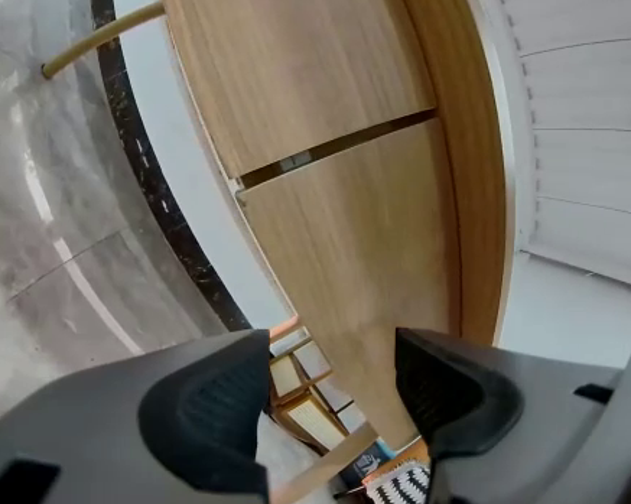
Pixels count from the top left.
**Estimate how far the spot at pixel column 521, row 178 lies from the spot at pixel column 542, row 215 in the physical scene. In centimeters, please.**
55 cm.

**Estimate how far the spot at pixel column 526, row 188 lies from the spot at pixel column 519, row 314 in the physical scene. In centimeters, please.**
144 cm.

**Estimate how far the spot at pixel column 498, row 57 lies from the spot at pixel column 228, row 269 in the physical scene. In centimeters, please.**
300 cm.

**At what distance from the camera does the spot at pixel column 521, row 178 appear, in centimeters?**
173 cm.

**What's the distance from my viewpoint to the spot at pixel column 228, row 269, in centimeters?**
94 cm.

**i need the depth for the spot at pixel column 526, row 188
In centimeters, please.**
175 cm.

